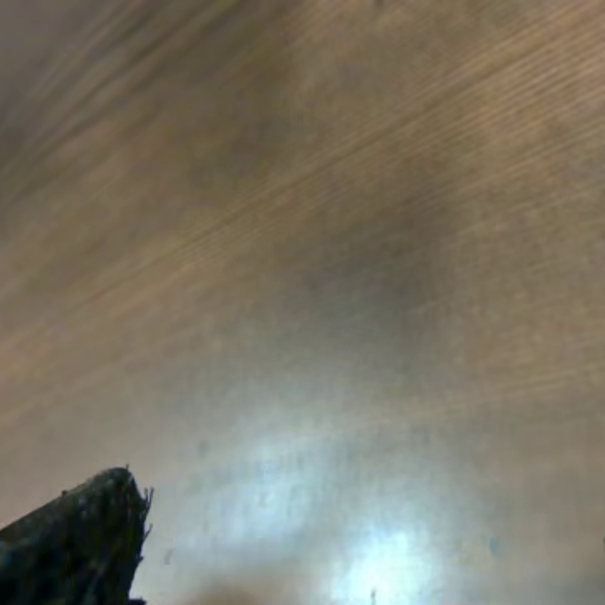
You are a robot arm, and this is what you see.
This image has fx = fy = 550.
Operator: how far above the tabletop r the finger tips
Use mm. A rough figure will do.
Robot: 107 millimeters
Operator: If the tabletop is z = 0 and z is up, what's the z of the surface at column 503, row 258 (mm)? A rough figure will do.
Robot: 0 millimeters
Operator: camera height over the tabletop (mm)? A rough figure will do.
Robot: 181 millimeters
